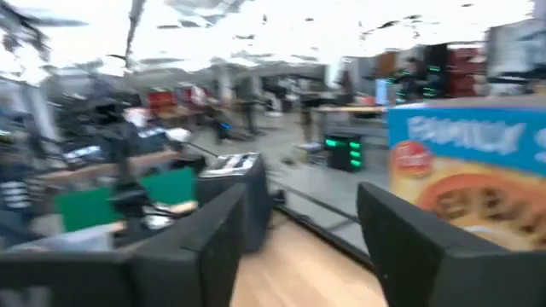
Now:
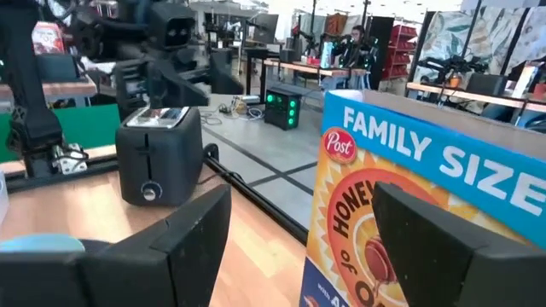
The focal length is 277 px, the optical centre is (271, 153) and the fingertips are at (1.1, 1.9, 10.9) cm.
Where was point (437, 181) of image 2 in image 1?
[538, 172]
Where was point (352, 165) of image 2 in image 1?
[429, 176]
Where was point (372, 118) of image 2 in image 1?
[445, 120]
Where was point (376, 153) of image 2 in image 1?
[457, 156]
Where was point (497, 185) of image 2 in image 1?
out of view
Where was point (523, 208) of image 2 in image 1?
out of view
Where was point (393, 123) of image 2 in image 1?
[474, 118]
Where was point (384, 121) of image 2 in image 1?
[461, 119]
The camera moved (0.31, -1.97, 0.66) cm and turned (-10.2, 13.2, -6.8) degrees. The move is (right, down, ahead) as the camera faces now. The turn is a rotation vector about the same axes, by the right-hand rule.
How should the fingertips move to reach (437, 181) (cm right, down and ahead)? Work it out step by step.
Match in image 1: (538, 172)
Lens distortion: small
With the camera's turn undone = (538, 172) rotated by (10.2, -13.2, 6.8) degrees = (434, 146)
Shift in y = 146 - 181 = -35 px
Pixels from centre = 146 - 153 = -7 px
Depth = (focal length * move down - pixels from centre * move ahead) / shift = (277 * (-1.97) - (-7) * 0.66) / (-35) = (-545.69 - (-4.62)) / (-35) = -541.07 / (-35) = 15.5 cm
Right of the camera = (x - centre x) * depth / focal length = (437 - 271) * 15.5 / 277 = 9.3 cm
Down from the camera = (y - centre y) * depth / focal length = (181 - 153) * 15.5 / 277 = 1.6 cm
Offset = (right, down, depth) - fingertips = (9.3, 1.6, 15.5) - (1.1, 1.9, 10.9) = (8.2, -0.3, 4.6) cm
Between the fingers? no
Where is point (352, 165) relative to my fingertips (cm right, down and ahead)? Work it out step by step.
Match in image 1: (429, 176)
Lens distortion: small
With the camera's turn undone = (429, 176) rotated by (10.2, -13.2, 6.8) degrees = (352, 140)
Shift in y = 140 - 165 = -25 px
Pixels from centre = 140 - 153 = -13 px
Depth = (focal length * move down - pixels from centre * move ahead) / shift = (277 * (-1.97) - (-13) * 0.66) / (-25) = (-545.69 - (-8.58)) / (-25) = -537.11 / (-25) = 21.5 cm
Right of the camera = (x - centre x) * depth / focal length = (352 - 271) * 21.5 / 277 = 6.3 cm
Down from the camera = (y - centre y) * depth / focal length = (165 - 153) * 21.5 / 277 = 0.9 cm
Offset = (right, down, depth) - fingertips = (6.3, 0.9, 21.5) - (1.1, 1.9, 10.9) = (5.2, -1.0, 10.6) cm
Between the fingers? no
